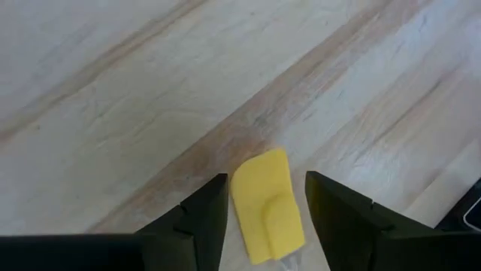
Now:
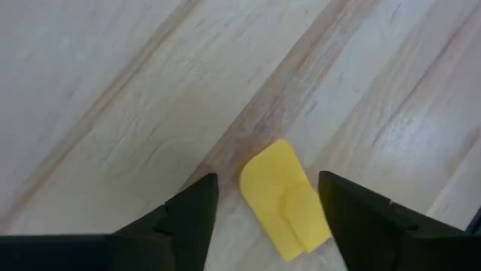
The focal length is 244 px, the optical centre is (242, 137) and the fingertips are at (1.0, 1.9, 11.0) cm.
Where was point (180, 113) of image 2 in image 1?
[187, 89]
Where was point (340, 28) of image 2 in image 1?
[352, 47]
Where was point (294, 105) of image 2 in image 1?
[295, 107]
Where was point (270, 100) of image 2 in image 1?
[276, 97]
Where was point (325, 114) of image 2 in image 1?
[320, 122]
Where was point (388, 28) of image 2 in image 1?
[390, 60]
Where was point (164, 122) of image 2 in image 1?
[169, 93]
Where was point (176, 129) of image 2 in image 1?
[180, 103]
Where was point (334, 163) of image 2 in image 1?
[319, 169]
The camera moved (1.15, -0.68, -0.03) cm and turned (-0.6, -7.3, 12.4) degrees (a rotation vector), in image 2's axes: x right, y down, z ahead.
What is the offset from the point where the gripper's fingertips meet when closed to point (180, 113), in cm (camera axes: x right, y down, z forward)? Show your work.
Same point in image 1: (187, 89)
Lens distortion: small
Without the rotation = (187, 89) rotated by (0.6, 7.3, -12.4) degrees = (210, 97)
Parallax in x = 210 - 180 = 30 px
Pixels from centre = 210 - 242 = -32 px
Depth = (focal length × move right - pixels from centre × move ahead) / parallax = (244 × 1.15 - (-32) × (-0.03)) / 30 = (280.6 - 0.96) / 30 = 279.64 / 30 = 9.3 cm
Right of the camera = (x - centre x) × depth / focal length = (180 - 242) × 9.3 / 244 = -2.4 cm
Down from the camera = (y - centre y) × depth / focal length = (113 - 137) × 9.3 / 244 = -0.9 cm
From the fingertips = (right, down, depth) - fingertips = (-2.4, -0.9, 9.3) - (1.0, 1.9, 11.0) = (-3.4, -2.8, -1.7) cm
Is that point where the fingertips would close? no
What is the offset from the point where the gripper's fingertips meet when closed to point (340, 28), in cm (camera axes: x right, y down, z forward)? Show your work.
Same point in image 1: (352, 47)
Lens distortion: small
Without the rotation = (352, 47) rotated by (0.6, 7.3, -12.4) degrees = (368, 12)
Parallax in x = 368 - 340 = 28 px
Pixels from centre = 368 - 242 = 126 px
Depth = (focal length × move right - pixels from centre × move ahead) / parallax = (244 × 1.15 - 126 × (-0.03)) / 28 = (280.6 - (-3.78)) / 28 = 284.38 / 28 = 10.2 cm
Right of the camera = (x - centre x) × depth / focal length = (340 - 242) × 10.2 / 244 = 4.1 cm
Down from the camera = (y - centre y) × depth / focal length = (28 - 137) × 10.2 / 244 = -4.6 cm
From the fingertips = (right, down, depth) - fingertips = (4.1, -4.6, 10.2) - (1.0, 1.9, 11.0) = (3.1, -6.5, -0.8) cm
Is that point where the fingertips would close? no
